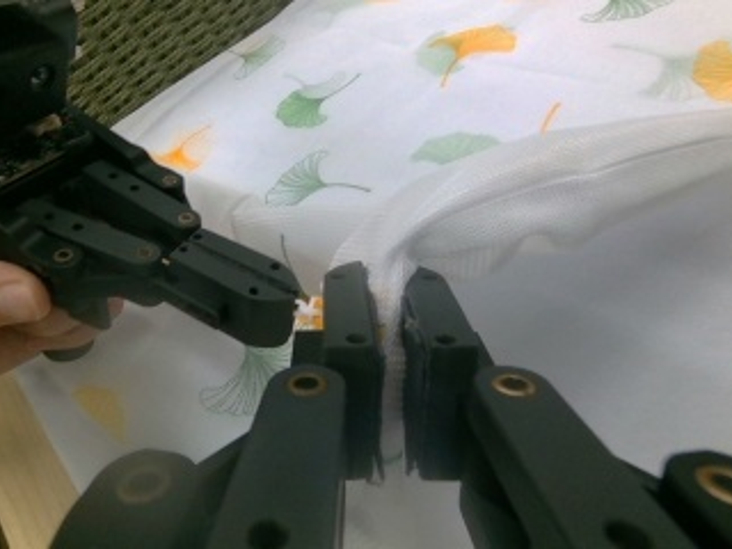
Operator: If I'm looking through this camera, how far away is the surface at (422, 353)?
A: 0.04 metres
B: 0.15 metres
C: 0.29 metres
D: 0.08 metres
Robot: D: 0.08 metres
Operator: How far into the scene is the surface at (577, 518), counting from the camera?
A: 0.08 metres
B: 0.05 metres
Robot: B: 0.05 metres
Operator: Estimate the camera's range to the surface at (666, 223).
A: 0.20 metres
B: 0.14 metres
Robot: A: 0.20 metres
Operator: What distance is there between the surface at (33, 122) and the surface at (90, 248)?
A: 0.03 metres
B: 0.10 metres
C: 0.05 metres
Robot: C: 0.05 metres
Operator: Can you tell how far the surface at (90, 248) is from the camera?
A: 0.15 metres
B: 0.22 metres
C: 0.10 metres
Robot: A: 0.15 metres
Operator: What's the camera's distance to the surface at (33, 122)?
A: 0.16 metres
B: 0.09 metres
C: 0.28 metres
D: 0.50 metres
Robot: A: 0.16 metres
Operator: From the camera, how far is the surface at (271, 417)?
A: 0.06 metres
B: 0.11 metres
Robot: A: 0.06 metres
